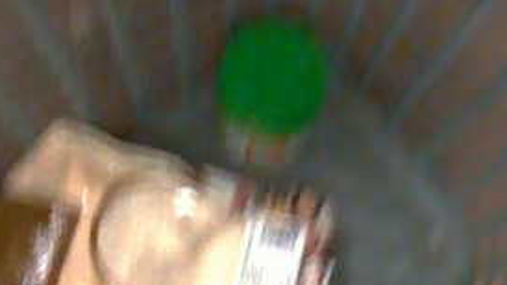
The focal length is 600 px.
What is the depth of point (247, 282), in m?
0.385
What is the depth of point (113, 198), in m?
0.388
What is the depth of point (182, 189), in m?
0.401
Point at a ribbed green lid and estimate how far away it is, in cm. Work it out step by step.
Position in the image: (274, 73)
Opposite edges: (221, 76), (328, 76)
Apparent size = 328 − 221 = 107 px
Real size ≈ 6.6 cm
Distance = focal length × real size ÷ apparent size = 600 × 6.6 ÷ 107 = 37.0 cm
